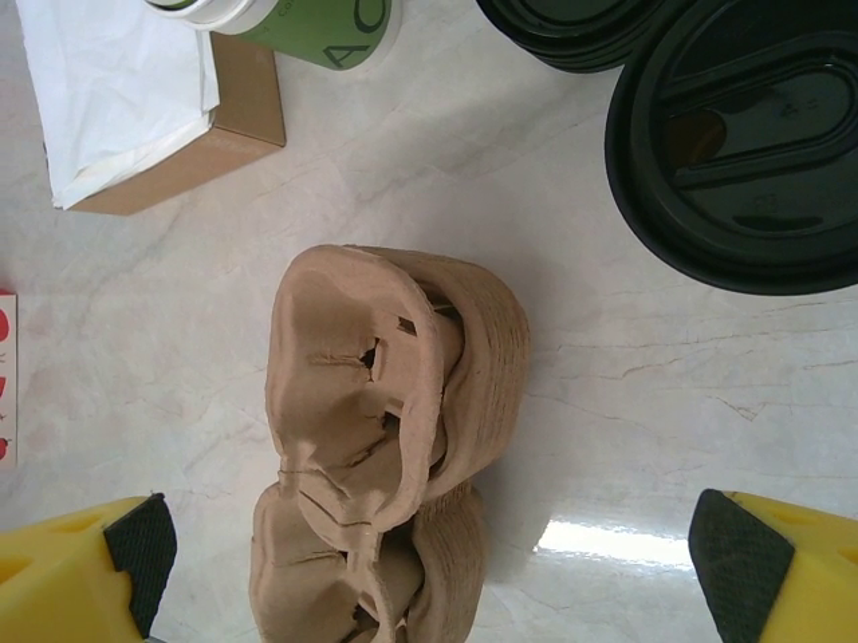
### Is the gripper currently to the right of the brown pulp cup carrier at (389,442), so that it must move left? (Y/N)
Y.

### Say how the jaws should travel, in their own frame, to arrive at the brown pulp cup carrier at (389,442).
Left 17 mm / down 83 mm / forward 124 mm.

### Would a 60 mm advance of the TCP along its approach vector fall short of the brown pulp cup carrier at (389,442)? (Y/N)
Y.

